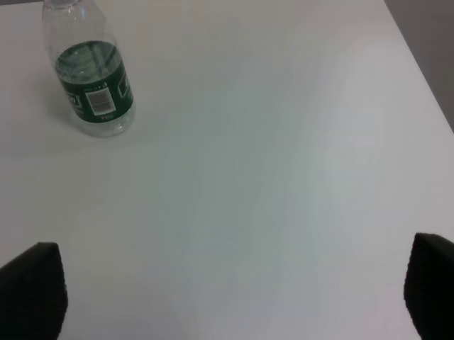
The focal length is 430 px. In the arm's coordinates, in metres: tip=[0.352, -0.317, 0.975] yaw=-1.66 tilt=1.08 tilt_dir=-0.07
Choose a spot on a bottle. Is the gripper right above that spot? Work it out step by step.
Bottle: pixel (79, 39)
Going straight down, the gripper lands: below the image
Gap right in the image ≈ -0.125 m
Gap up in the image ≈ 0.258 m
Image right, in the arm's axes = (cos(yaw), sin(yaw)) = (cos(-1.66), sin(-1.66)) = (-0.089, -0.996)
Image up, in the arm's axes = (-sin(yaw), cos(yaw)) = (0.996, -0.089)
Move = gap right × image right + gap up × image up = -0.125 × (-0.089, -0.996) + 0.258 × (0.996, -0.089) = (0.268, 0.102) m
Target = tip + move = (0.352, -0.317) + (0.268, 0.102) = (0.620, -0.215) m
Length of the move = √(0.268² + 0.102²) = 0.287 m
Lined up (within 0.02 m)? 0.287 ≥ 0.02, so no
